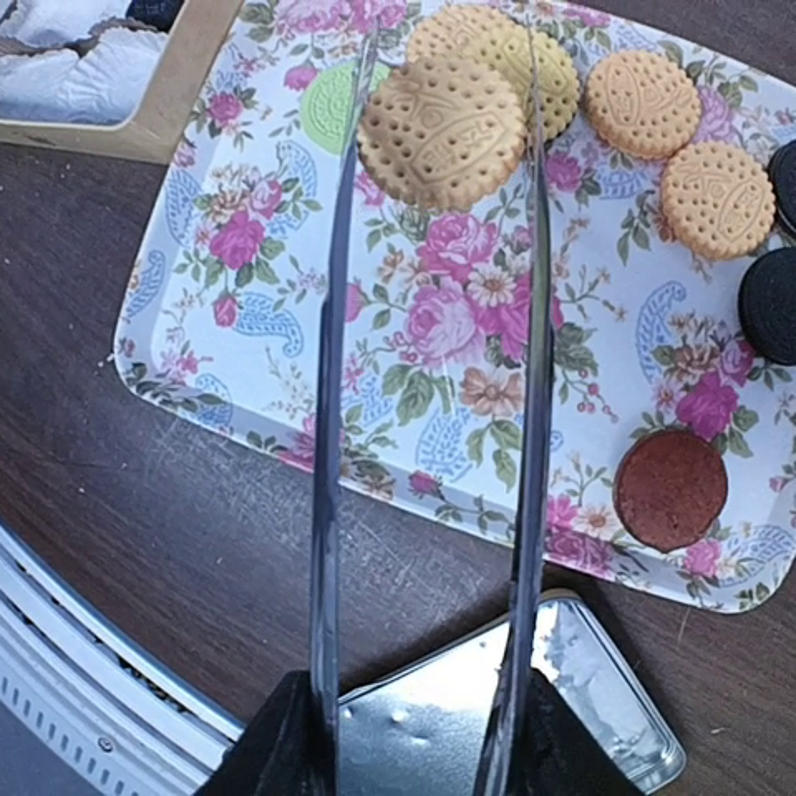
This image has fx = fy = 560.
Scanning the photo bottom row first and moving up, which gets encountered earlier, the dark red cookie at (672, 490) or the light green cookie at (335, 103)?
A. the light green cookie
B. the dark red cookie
B

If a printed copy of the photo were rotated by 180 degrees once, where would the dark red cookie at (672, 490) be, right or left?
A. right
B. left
B

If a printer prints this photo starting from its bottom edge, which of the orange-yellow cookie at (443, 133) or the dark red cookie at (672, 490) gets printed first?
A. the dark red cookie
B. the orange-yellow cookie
A

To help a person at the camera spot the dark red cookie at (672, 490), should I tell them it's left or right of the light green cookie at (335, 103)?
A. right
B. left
A

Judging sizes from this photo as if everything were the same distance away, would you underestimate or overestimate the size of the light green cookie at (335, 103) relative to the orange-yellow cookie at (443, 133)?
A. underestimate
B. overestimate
A

